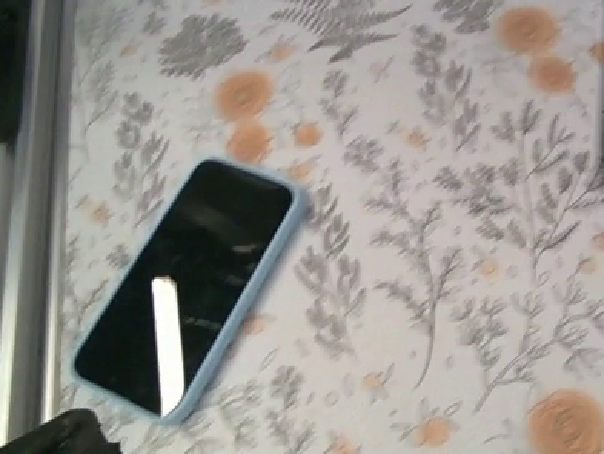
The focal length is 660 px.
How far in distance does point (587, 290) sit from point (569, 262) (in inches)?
0.72

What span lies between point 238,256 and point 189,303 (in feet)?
0.122

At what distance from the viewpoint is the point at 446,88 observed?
0.417 metres

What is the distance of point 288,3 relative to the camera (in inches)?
18.97

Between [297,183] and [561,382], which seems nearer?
[561,382]

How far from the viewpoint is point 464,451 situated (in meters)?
0.322

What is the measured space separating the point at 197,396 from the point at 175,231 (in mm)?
98

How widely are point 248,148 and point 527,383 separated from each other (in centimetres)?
22.5

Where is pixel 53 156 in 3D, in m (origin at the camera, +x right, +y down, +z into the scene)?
(-0.161, -0.047, 0.469)

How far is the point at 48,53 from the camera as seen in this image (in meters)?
0.512

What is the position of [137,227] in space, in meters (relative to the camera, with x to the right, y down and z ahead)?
(-0.099, 0.000, 0.429)

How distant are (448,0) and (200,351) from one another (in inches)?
11.17

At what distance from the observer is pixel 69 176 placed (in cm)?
46.0

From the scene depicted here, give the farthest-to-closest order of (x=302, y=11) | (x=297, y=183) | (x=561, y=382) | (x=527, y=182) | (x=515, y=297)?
(x=302, y=11) → (x=297, y=183) → (x=527, y=182) → (x=515, y=297) → (x=561, y=382)

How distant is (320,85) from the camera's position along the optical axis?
17.42 inches

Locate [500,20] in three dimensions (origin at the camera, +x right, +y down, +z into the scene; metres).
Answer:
(0.134, -0.140, 0.430)

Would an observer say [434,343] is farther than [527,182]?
No

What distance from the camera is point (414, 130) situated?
1.343 feet

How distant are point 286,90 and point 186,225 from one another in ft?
0.374

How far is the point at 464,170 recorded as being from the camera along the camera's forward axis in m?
0.388

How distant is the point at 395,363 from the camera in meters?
0.350

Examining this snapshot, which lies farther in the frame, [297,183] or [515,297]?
[297,183]

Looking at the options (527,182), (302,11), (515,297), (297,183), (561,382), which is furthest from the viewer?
(302,11)
